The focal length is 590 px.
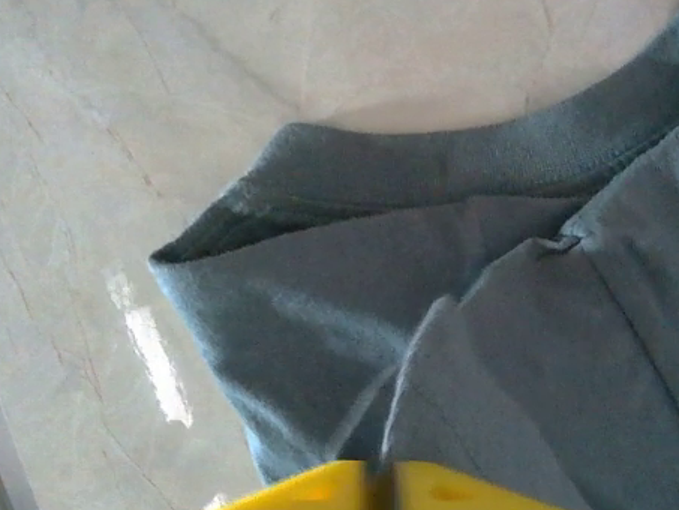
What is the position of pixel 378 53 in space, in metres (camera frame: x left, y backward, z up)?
(-0.013, -0.197, 0.067)

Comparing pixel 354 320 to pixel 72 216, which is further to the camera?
pixel 72 216

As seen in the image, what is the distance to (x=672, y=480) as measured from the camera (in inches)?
7.48

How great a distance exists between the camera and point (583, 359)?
0.616 feet

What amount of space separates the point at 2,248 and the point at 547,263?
18.1cm

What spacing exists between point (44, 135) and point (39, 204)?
23mm

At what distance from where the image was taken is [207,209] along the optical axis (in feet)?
0.606

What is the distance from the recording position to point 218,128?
0.199 m

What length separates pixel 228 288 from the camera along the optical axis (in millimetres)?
176

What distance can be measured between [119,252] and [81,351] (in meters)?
0.036

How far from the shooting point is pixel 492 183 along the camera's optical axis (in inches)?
7.44

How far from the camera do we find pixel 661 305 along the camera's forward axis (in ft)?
0.624

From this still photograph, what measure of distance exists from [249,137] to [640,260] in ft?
0.446

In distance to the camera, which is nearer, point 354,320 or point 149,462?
point 354,320

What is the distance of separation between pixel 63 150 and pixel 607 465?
0.684 ft

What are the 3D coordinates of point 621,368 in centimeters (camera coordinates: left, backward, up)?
(-9.4, -19.0, -3.8)

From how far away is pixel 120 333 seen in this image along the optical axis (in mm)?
201

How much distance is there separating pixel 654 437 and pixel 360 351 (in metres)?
0.105

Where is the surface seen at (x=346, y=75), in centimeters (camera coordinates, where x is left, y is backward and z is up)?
(-0.3, -19.7, 5.9)

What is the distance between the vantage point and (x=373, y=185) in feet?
0.622

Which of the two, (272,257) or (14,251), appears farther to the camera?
(14,251)
